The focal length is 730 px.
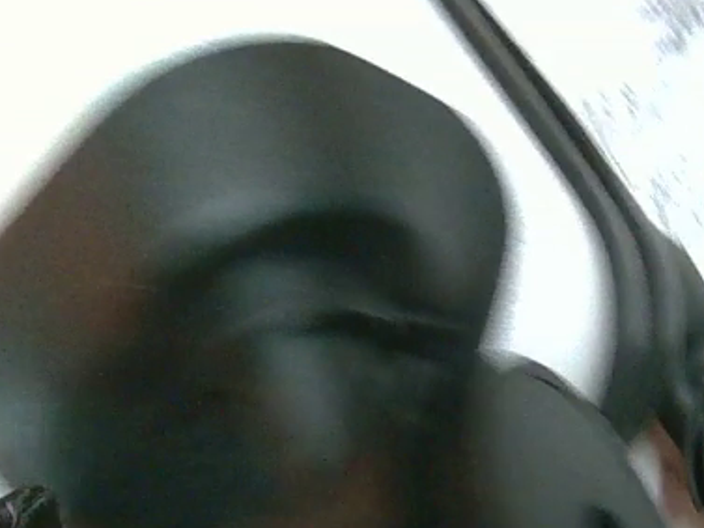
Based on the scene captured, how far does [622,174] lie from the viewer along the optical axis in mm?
270

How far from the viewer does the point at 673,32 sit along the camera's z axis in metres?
0.268

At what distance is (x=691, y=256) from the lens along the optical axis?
247mm

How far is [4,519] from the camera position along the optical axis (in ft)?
0.282

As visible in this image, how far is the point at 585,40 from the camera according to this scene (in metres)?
0.293

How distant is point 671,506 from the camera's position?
0.235 meters

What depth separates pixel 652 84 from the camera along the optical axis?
269 millimetres
